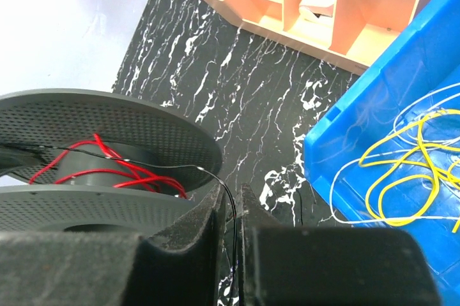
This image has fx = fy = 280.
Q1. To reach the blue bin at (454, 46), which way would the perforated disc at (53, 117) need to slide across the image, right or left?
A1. Right.

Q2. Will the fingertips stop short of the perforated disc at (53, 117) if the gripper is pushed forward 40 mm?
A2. Yes.

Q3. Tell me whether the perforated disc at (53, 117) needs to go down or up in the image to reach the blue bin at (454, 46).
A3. Up.

